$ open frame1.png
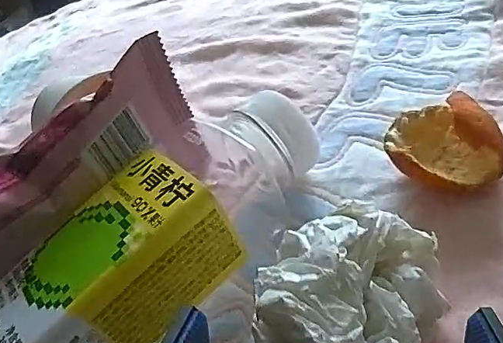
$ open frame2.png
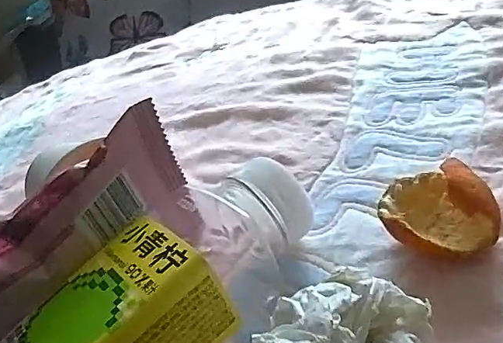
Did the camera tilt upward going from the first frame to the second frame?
Yes.
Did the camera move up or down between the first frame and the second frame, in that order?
Up.
